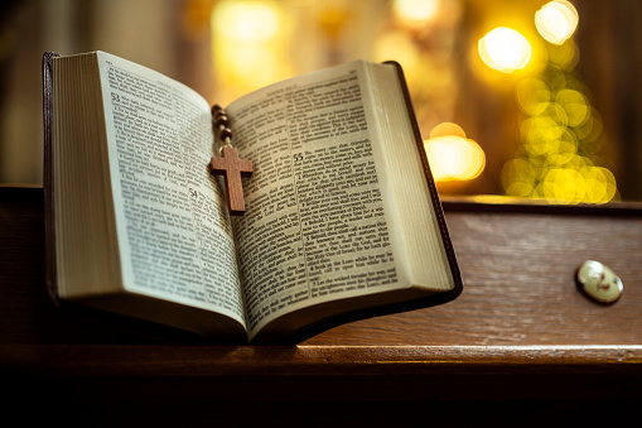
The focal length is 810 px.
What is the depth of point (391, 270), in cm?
48.7
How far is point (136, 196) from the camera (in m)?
0.48
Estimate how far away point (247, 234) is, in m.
0.54
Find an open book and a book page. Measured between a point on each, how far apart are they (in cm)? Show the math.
Open book: pixel (289, 226), depth ≈ 52.1 cm
Book page: pixel (310, 196), depth ≈ 52.8 cm
Offset across the image ≈ 2.4 cm
Depth offset = 52.8 - 52.1 = 0.7 cm
Straight-line distance = sqrt(offset across the image^2 + depth offset^2) = sqrt(2.4^2 + 0.7^2) = 2.5 cm
